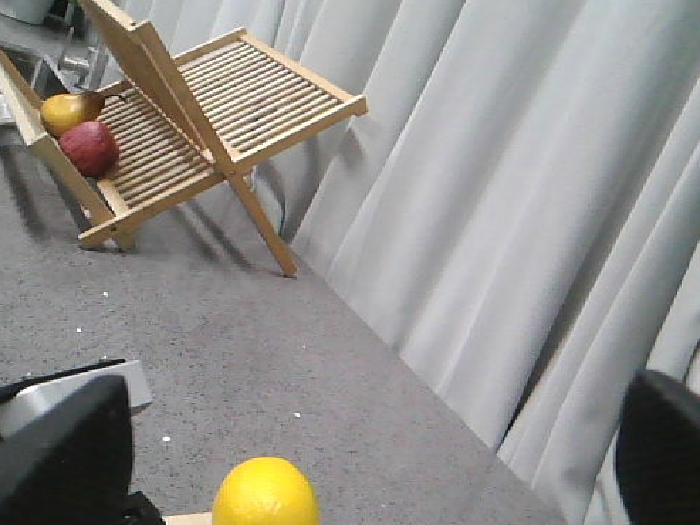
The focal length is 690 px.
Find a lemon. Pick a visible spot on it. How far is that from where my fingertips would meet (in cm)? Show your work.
Where the fingertips would meet: pixel (390, 420), depth ≈ 11.7 cm
Lemon: pixel (266, 508), depth ≈ 41.1 cm
Forward = object depth − fingertip depth = 41.1 − 11.7 = 29.4 cm
Right of the fingertips ≈ -7.2 cm
Down from the fingertips ≈ 13.1 cm
Straight-line distance = √(forward² + right² + down²) = √(29.4² + (-7.2)² + 13.1²) = 33.0 cm
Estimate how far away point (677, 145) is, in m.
0.631
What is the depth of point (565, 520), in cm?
67.8
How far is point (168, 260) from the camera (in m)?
0.869
